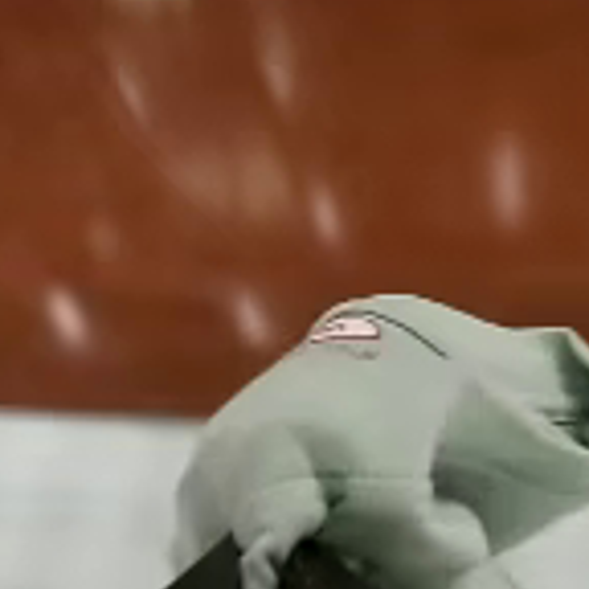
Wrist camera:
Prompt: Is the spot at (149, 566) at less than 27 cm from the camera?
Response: No

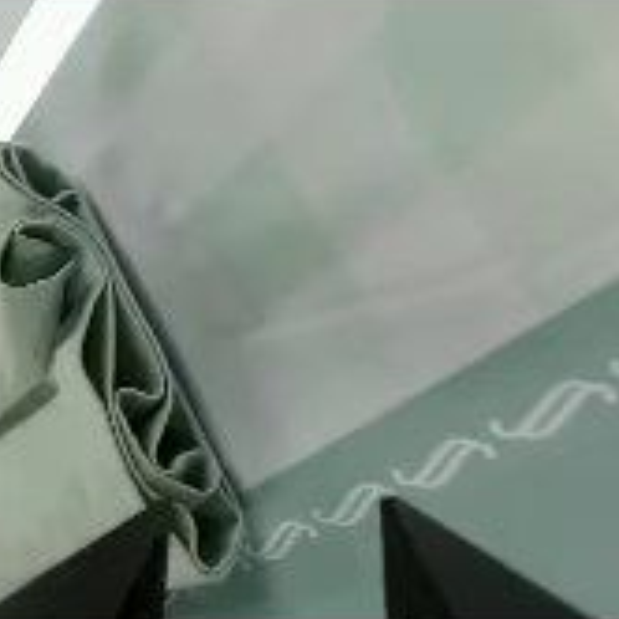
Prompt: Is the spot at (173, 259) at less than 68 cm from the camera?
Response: Yes

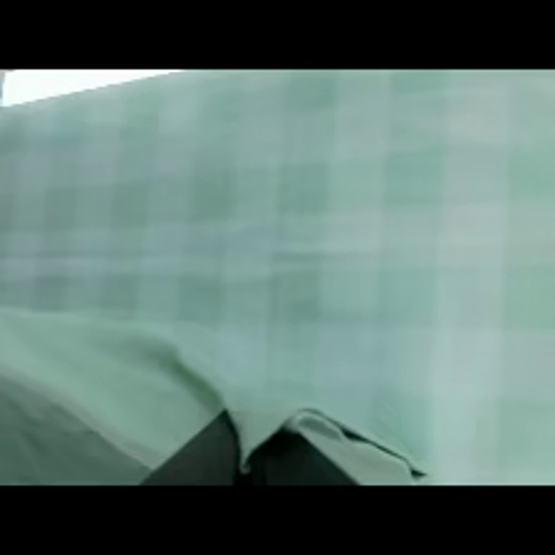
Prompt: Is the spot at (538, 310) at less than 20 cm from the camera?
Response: No

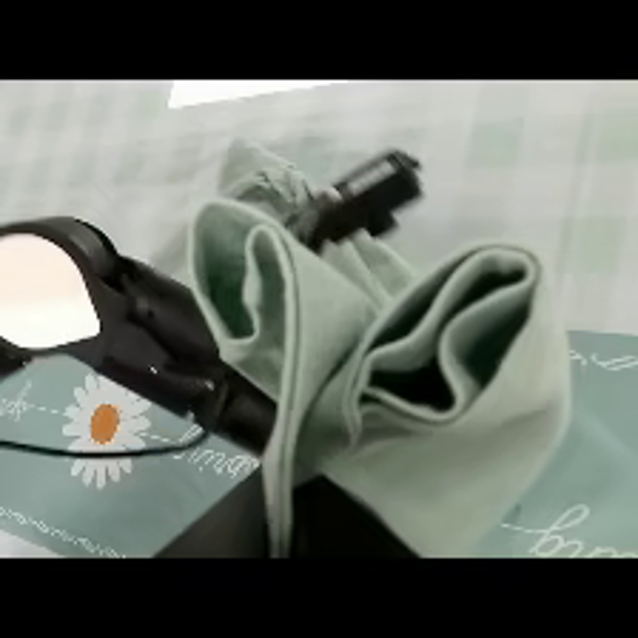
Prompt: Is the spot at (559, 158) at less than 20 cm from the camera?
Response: No

